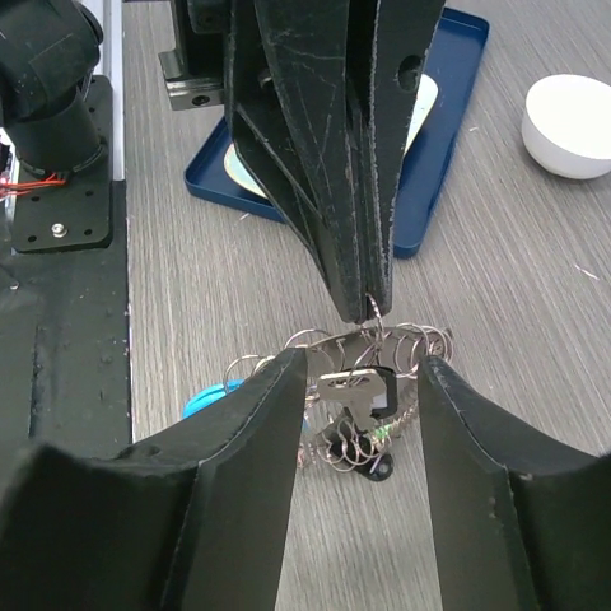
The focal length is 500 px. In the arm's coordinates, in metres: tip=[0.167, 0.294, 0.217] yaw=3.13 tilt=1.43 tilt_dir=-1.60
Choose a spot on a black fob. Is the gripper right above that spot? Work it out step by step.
Black fob: at (373, 465)
Going straight down, the gripper lands at: (348, 410)
Offset right in the picture ~ 0.030 m
Offset up in the picture ~ 0.018 m (measured parallel to the ground, though from here the point appears below the landing spot)
Picture right, in the arm's axes = (cos(yaw), sin(yaw)) = (cos(3.13), sin(3.13)) = (-1.000, 0.012)
Picture up, in the arm's axes = (-sin(yaw), cos(yaw)) = (-0.012, -1.000)
Move = offset right * picture right + offset up * picture up = 0.030 * (-1.000, 0.012) + 0.018 * (-0.012, -1.000) = (-0.030, -0.018) m
Goal = tip + move = (0.167, 0.294) + (-0.030, -0.018) = (0.137, 0.276) m
Distance to move = sqrt((-0.030)**2 + (-0.018)**2) = 0.035 m
Lined up (within 0.02 m)? 0.035 >= 0.02, so no
